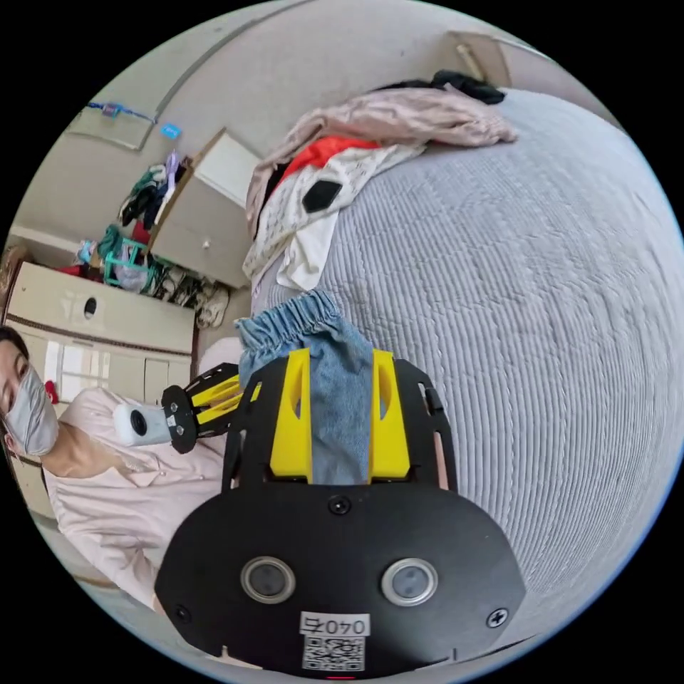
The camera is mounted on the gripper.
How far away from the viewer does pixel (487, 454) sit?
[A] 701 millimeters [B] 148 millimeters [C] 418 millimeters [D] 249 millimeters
B
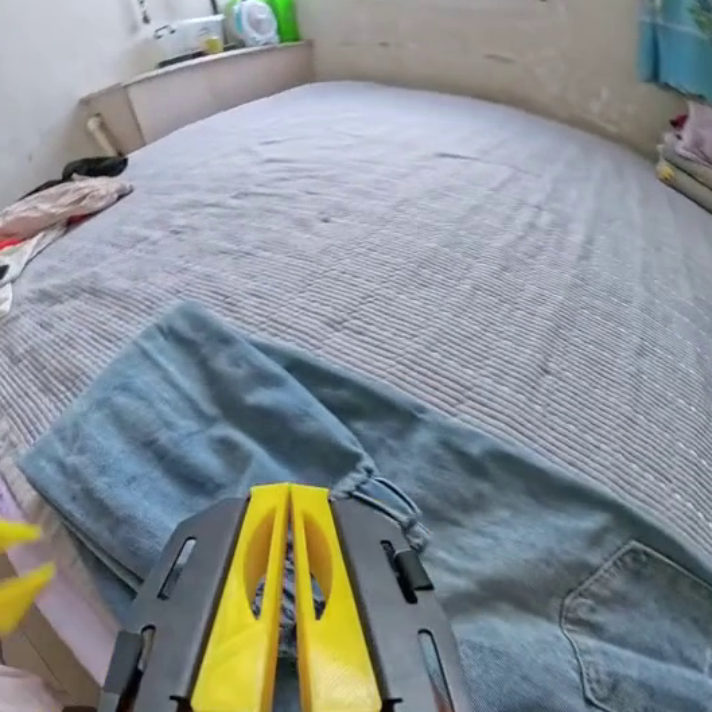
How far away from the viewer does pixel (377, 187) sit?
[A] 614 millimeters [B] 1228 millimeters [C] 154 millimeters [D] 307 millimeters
A
